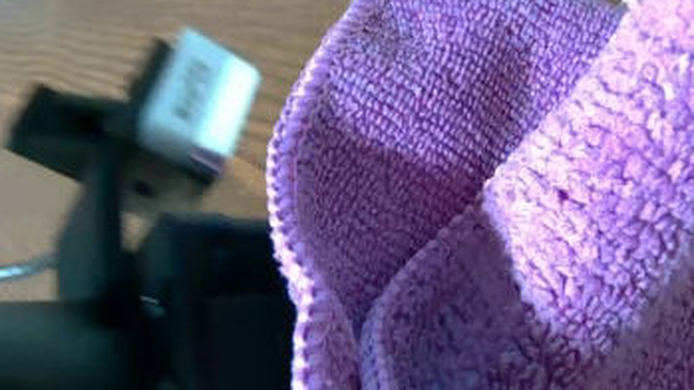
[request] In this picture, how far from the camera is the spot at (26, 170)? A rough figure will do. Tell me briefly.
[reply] Approximately 19 inches.
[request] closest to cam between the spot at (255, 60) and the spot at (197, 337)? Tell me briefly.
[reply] Going with the spot at (197, 337).
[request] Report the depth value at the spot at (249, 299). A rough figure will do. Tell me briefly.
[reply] Maybe 5 inches.
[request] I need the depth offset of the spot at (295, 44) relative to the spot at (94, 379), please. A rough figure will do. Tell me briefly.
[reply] I'd say 8 inches.
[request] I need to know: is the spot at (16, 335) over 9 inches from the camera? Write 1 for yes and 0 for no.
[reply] 0
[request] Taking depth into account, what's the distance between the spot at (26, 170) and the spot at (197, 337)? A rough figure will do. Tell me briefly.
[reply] About 16 inches.
